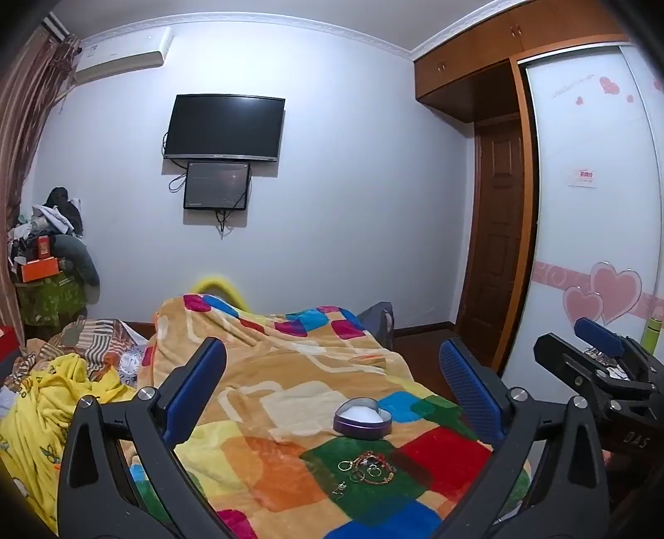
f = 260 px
Prompt: How far is the point at (169, 370) away from the point at (194, 234), in inches?
Response: 41.7 in

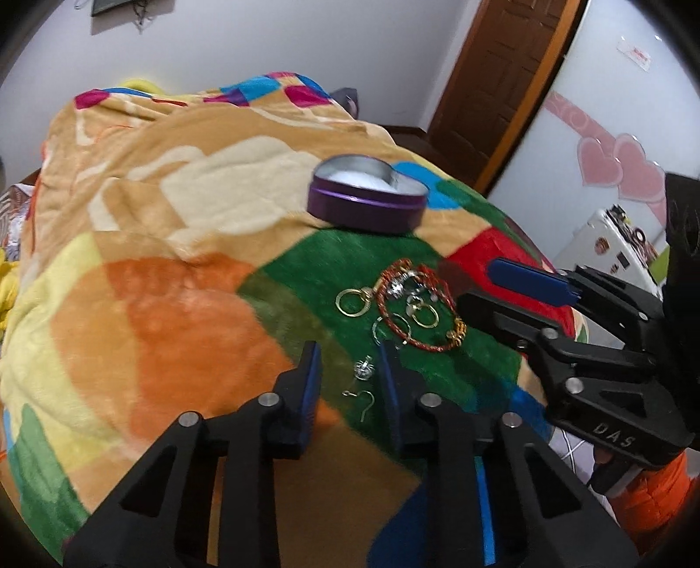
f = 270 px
Prompt: How far is the point at (508, 237) away from the point at (570, 344), in inches?
Response: 8.6 in

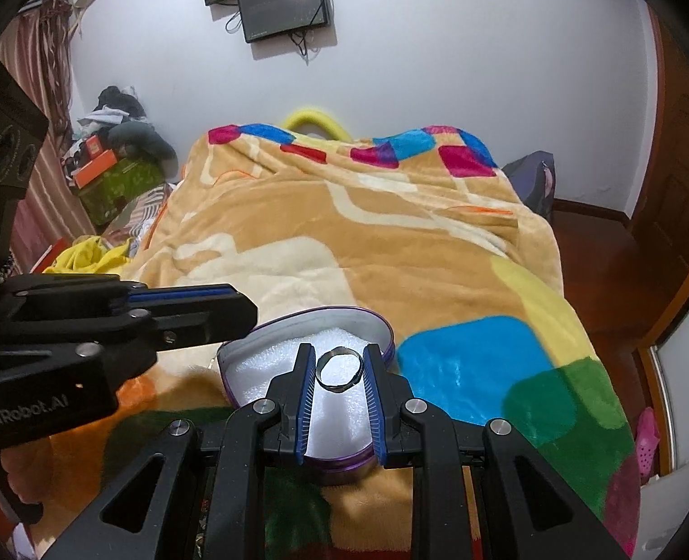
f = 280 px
Prompt: How far is the point at (318, 458) away from the point at (143, 139), in inches?
Response: 70.4 in

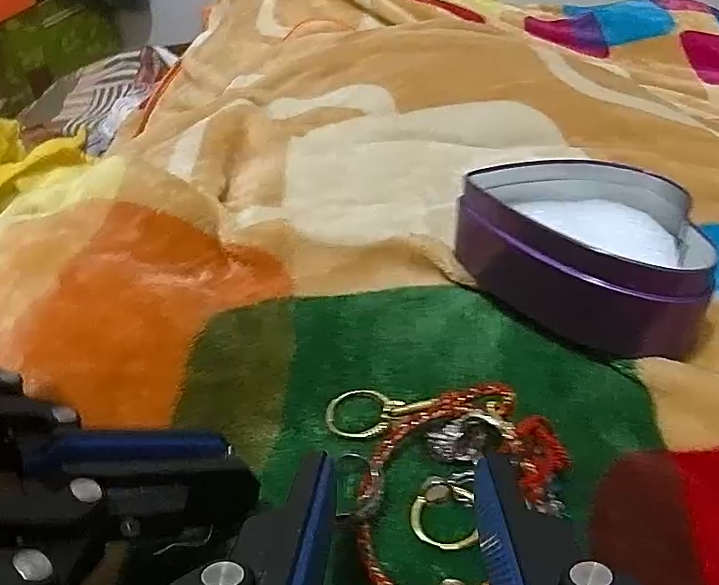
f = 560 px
Prompt: How far is the point at (535, 276) away from the point at (94, 141), in inches?
Response: 26.9 in

